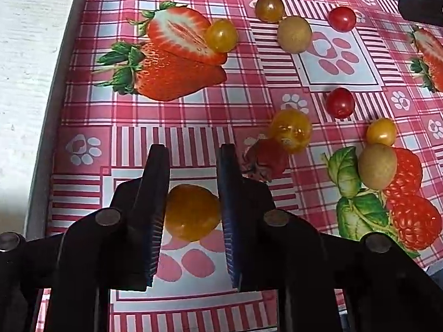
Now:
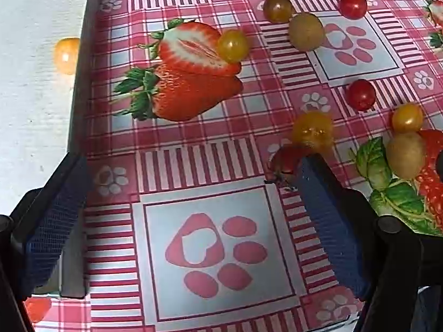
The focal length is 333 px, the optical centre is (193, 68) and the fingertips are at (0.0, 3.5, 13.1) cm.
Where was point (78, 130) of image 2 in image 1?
[57, 95]
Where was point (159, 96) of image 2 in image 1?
[142, 73]
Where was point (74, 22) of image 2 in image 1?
out of view
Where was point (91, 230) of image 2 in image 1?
[57, 198]
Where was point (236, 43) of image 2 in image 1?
[226, 34]
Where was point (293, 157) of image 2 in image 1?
[268, 152]
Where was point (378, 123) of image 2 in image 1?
[352, 133]
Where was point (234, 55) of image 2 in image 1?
[222, 45]
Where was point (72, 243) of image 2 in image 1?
[38, 209]
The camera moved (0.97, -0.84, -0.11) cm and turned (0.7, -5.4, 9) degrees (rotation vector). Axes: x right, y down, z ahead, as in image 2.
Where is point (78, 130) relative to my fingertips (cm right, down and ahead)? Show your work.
Match in image 1: (57, 95)
Lens distortion: too large to triangulate
Depth by eye ≈ 16.3 cm
Right of the camera ≈ -5.9 cm
Down from the camera ≈ 3.2 cm
Offset = (right, down, depth) − fingertips = (-5.9, 3.2, 16.3) − (0.0, 3.5, 13.1) = (-5.9, -0.3, 3.2) cm
Would the fingertips close on that exact spot? no
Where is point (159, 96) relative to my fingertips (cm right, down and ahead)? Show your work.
Match in image 1: (142, 73)
Lens distortion: small
Corrected for the turn = (142, 73) rotated by (-0.7, 5.4, -9) degrees = (175, 82)
Shift in x = 175 − 159 = 16 px
Pixels from centre = 175 − 193 = -18 px
Depth = (focal length × move right − pixels from centre × move ahead) / shift = (333 × 0.97 − (-18) × (-0.11)) / 16 = (323.01 − 1.98) / 16 = 321.03 / 16 = 20.1 cm
Right of the camera = (x − centre x) × depth / focal length = (159 − 193) × 20.1 / 333 = -2.1 cm
Down from the camera = (y − centre y) × depth / focal length = (96 − 68) × 20.1 / 333 = 1.7 cm
Offset = (right, down, depth) − fingertips = (-2.1, 1.7, 20.1) − (0.0, 3.5, 13.1) = (-2.1, -1.8, 7.0) cm
Would the fingertips close on that exact spot? no
